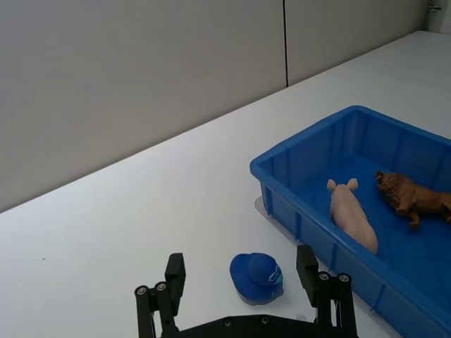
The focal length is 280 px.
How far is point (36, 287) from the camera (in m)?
0.31
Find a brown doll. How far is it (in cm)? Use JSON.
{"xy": [407, 197], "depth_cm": 28.1}
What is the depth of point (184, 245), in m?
0.32
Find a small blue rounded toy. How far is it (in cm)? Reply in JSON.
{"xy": [257, 277], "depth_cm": 23.9}
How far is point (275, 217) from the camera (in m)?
0.33
